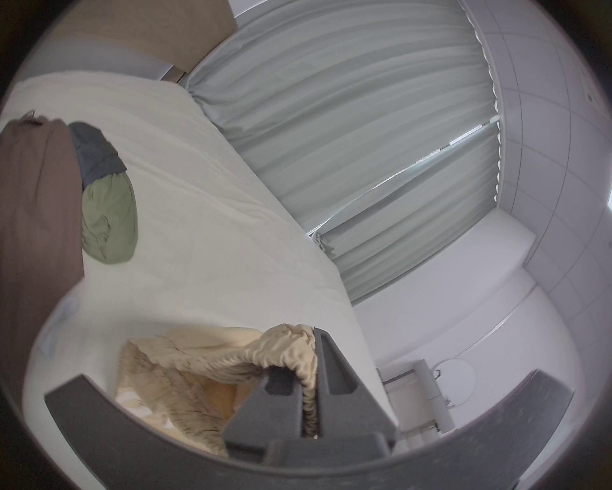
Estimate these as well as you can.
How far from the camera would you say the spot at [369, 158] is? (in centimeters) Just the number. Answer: 107.8
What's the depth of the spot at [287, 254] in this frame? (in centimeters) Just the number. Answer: 74.1
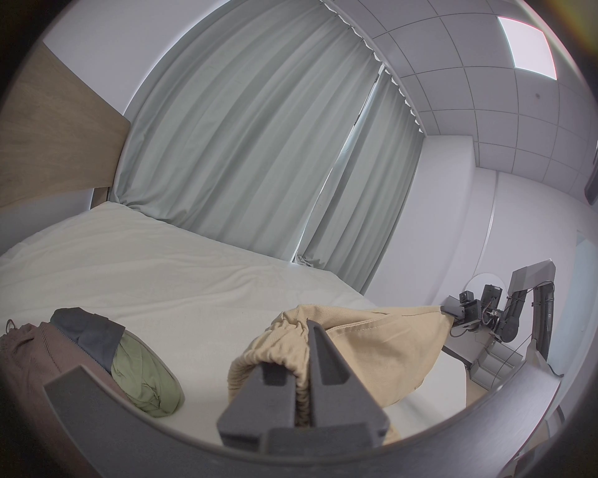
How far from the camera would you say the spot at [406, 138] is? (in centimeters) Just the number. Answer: 169.5
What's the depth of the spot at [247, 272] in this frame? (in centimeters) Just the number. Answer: 79.0
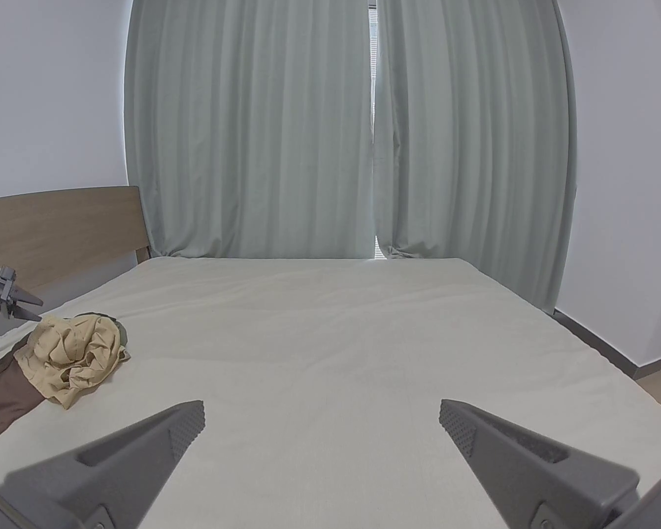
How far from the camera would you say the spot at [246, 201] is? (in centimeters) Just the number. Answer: 140.5
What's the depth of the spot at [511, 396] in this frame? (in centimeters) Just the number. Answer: 41.3
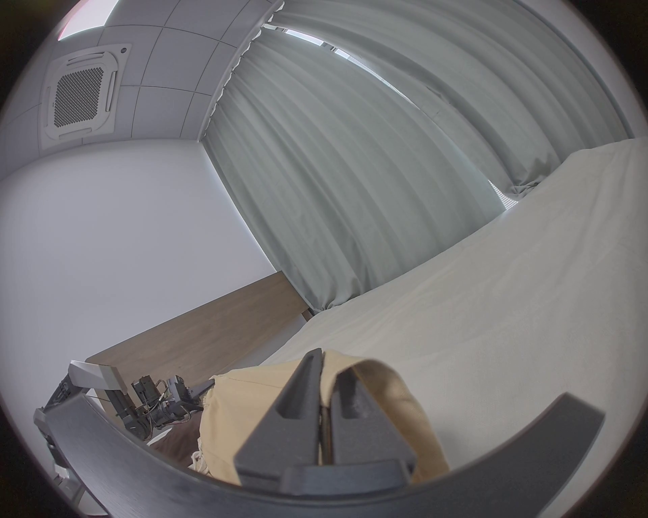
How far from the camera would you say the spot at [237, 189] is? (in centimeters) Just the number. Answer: 146.9
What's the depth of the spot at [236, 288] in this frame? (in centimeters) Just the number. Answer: 120.2
